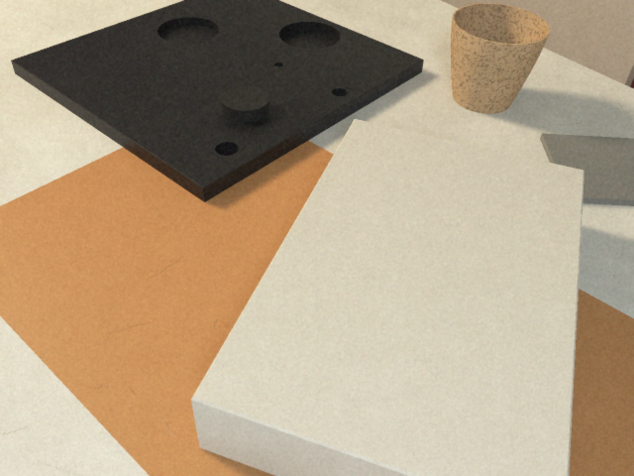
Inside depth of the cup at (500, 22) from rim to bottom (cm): 5.3
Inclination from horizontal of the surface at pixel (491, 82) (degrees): 78
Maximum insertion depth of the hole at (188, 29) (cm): 0.6
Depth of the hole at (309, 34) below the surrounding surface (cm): 0.8
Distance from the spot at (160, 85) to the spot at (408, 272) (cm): 24.3
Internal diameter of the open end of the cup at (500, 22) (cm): 6.2
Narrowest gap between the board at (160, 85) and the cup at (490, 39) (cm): 2.8
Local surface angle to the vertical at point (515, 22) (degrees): 8
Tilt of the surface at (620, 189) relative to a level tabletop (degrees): 0
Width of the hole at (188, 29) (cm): 4.8
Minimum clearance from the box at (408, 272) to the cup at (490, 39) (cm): 8.8
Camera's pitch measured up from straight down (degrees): 47
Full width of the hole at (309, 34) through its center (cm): 4.9
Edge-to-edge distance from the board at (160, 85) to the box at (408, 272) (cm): 3.8
